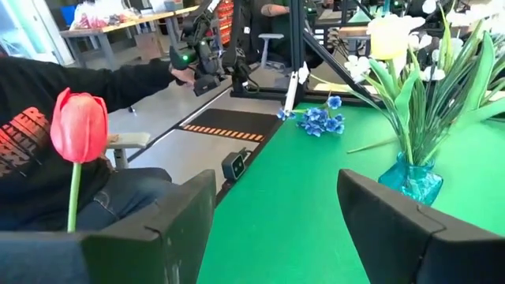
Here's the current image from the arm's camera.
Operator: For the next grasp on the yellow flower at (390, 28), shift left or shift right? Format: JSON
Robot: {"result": "right"}
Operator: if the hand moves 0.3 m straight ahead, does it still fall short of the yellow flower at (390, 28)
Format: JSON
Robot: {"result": false}
